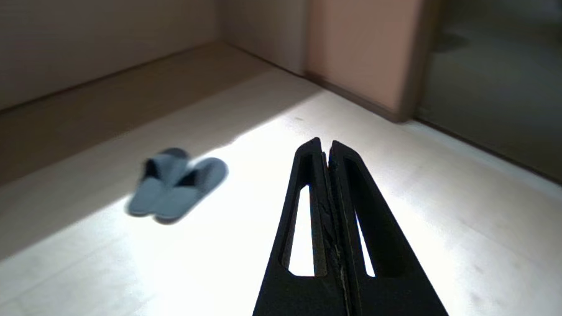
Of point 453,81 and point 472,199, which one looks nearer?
point 472,199

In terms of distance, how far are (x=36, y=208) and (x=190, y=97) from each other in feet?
2.061

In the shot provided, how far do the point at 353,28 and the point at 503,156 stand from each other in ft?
2.141

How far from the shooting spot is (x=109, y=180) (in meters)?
1.148

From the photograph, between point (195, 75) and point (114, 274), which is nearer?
point (114, 274)

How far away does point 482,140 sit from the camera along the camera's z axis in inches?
52.34

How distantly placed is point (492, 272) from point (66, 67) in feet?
5.155

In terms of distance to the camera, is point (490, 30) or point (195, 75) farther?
point (195, 75)

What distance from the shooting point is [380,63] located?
137.2 cm

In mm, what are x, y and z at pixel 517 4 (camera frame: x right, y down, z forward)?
(634, -412, 1059)

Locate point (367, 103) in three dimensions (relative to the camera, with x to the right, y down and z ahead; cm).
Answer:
(32.1, -19.9, 148.3)

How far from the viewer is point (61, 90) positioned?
1.525 metres

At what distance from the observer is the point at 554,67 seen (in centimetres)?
106.7

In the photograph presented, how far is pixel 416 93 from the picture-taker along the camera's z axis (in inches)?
54.56

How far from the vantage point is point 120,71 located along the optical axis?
1632 mm

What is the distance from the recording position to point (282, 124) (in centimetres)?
137.2

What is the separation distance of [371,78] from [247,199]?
2.154ft

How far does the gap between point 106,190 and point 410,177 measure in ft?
2.852

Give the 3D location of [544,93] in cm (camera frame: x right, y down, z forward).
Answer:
(75.2, -18.4, 111.7)

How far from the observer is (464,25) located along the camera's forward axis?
1168 millimetres

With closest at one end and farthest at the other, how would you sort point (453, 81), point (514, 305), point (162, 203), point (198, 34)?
point (514, 305)
point (162, 203)
point (453, 81)
point (198, 34)

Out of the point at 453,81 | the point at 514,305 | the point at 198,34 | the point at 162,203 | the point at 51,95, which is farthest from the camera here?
the point at 198,34

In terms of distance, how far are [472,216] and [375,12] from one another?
0.695 metres
